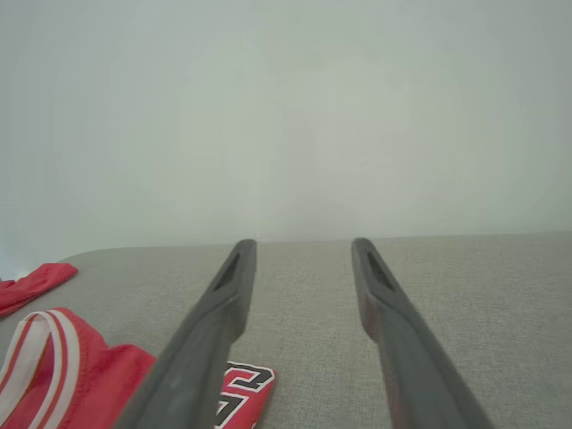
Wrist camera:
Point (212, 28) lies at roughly 49 centimetres from the camera.
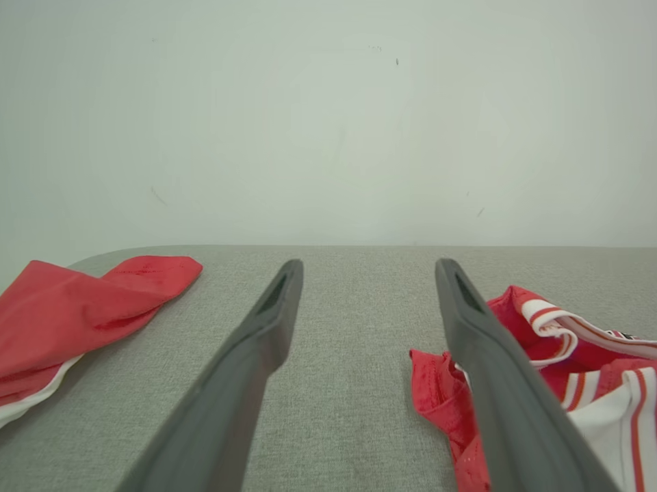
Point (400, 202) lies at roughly 57 centimetres from the camera.
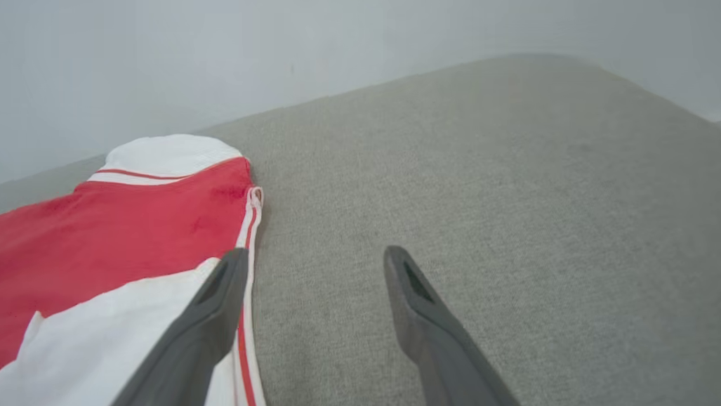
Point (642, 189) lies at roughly 21 centimetres from the camera.
